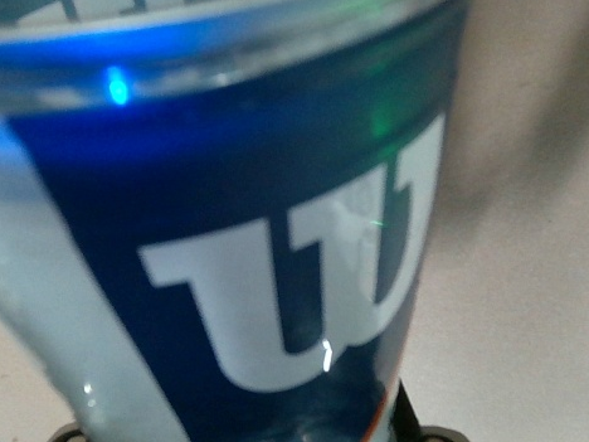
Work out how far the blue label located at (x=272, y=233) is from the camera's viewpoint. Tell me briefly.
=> Roughly 9.2 centimetres from the viewpoint.
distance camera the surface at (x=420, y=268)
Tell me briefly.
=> 15.3 centimetres.
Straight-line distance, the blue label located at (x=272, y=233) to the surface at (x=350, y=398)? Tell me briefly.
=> Somewhere around 4.0 centimetres.
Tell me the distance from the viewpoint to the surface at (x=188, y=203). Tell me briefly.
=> 8.9 centimetres or so.
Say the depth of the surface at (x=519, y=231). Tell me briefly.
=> 14.1 centimetres from the camera.
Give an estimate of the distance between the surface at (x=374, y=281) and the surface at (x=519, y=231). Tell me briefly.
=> Best guess: 4.5 centimetres.
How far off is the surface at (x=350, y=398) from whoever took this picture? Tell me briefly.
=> Estimated at 10.2 centimetres.
